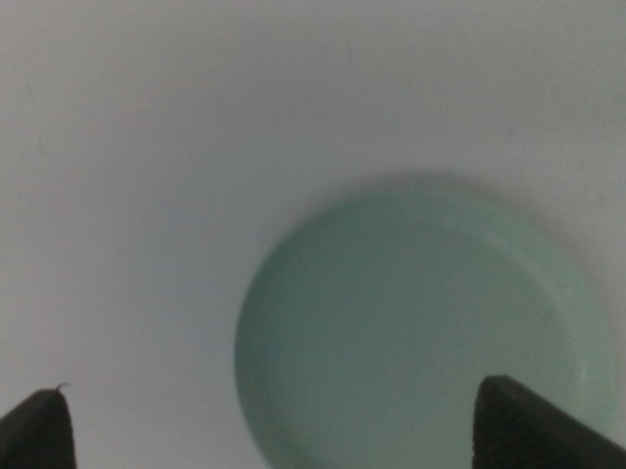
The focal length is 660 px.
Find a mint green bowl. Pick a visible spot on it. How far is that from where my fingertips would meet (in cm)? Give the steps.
Where the fingertips would meet: pixel (274, 433), depth ~ 11.9 cm
Mint green bowl: pixel (416, 296), depth ~ 34.8 cm
Forward = object depth - fingertip depth = 34.8 - 11.9 = 22.9 cm
Right of the fingertips ~ 8.3 cm
Down from the fingertips ~ -1.2 cm
Distance = sqrt(forward**2 + right**2 + down**2) = sqrt(22.9**2 + 8.3**2 + (-1.2)**2) = 24.4 cm
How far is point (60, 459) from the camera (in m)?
0.109
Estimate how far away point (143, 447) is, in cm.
33.3
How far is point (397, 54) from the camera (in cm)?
39.6
